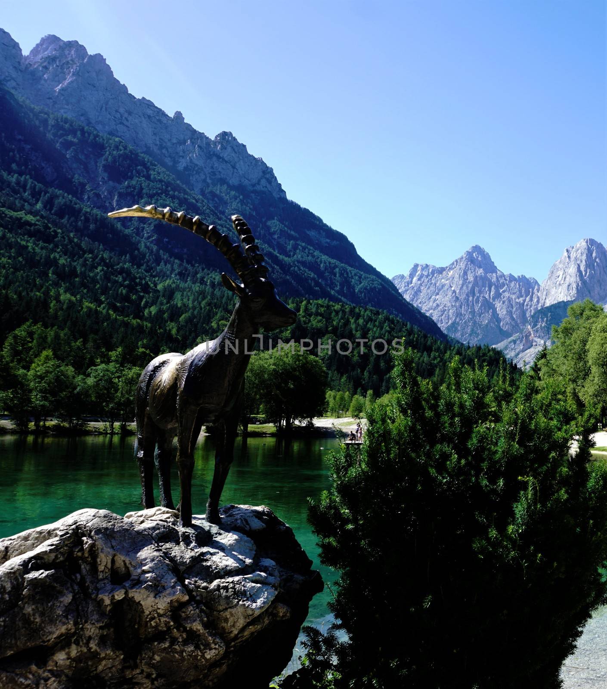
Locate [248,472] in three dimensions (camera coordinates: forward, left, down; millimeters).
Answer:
(33594, 3635, 8452)

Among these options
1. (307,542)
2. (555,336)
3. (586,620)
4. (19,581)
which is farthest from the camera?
(555,336)

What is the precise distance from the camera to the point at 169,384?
762 centimetres

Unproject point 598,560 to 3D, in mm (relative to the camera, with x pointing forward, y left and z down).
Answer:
(5441, -3165, 2320)

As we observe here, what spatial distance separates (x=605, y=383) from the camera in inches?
2101

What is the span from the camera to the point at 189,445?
699cm

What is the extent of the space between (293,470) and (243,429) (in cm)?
4141

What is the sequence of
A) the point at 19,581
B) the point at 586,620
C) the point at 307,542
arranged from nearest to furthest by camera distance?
1. the point at 19,581
2. the point at 586,620
3. the point at 307,542

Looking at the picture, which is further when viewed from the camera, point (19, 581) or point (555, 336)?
point (555, 336)

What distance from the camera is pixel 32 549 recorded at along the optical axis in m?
5.66

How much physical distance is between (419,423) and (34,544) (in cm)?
461

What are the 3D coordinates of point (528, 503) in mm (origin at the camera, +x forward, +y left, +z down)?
(4902, -2169, 1533)

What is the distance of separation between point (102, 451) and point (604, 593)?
4437cm

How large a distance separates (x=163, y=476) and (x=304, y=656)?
3.43 metres

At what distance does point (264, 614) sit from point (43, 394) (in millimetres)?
70361

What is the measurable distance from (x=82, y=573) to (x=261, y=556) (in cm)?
252

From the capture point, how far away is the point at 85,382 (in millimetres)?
74500

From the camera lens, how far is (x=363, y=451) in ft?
19.8

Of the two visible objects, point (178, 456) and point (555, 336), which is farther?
point (555, 336)

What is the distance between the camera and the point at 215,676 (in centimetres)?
580

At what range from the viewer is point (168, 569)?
19.2 feet

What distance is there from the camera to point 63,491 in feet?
80.3

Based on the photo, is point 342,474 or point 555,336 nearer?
point 342,474
